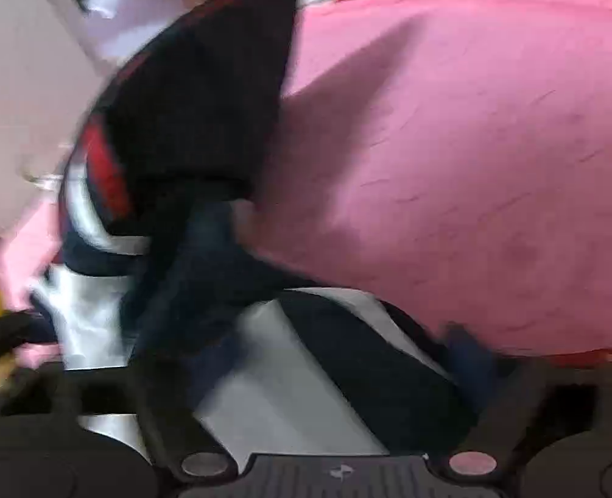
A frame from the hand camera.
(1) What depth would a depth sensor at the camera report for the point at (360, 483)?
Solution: 5.5 cm
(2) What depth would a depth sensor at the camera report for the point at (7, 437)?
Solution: 5.8 cm
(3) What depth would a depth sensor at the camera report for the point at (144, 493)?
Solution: 5.2 cm
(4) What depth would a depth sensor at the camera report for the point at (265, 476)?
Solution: 5.7 cm
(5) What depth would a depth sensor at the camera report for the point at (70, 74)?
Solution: 66.9 cm
